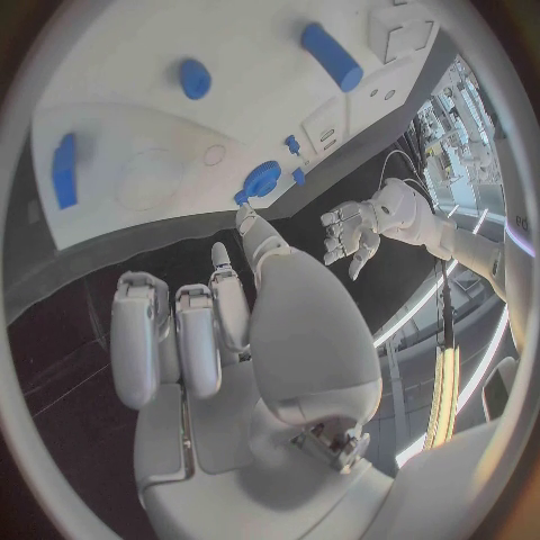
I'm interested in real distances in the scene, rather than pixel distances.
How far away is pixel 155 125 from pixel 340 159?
0.419 meters

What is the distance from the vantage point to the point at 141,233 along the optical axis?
0.147 m

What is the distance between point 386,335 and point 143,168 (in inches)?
106.18

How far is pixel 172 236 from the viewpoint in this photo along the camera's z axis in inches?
8.37

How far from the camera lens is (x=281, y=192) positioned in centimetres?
35.2

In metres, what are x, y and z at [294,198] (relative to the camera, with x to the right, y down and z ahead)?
(0.096, -0.188, 0.471)

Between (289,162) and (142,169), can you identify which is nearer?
(142,169)

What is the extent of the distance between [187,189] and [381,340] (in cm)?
263.1

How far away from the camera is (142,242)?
0.538ft

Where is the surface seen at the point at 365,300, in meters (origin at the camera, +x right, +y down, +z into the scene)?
(0.749, 0.187, 0.979)

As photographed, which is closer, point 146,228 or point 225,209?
point 146,228

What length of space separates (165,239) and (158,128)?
6.38 inches

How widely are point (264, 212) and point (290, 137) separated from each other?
10.28 inches

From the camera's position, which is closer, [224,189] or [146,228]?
[146,228]

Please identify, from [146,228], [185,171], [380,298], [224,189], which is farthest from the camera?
[380,298]

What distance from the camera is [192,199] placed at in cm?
16.6

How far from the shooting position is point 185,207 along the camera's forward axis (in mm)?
169

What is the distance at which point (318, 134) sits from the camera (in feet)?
0.560

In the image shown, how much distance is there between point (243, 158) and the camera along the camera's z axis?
6.15 inches

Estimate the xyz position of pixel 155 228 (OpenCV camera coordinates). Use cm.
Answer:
(-14.1, -4.2, 16.3)

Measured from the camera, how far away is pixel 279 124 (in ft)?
0.434

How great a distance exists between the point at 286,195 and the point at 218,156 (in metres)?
0.289

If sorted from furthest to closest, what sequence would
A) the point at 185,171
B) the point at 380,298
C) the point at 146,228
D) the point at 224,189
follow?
the point at 380,298
the point at 224,189
the point at 146,228
the point at 185,171
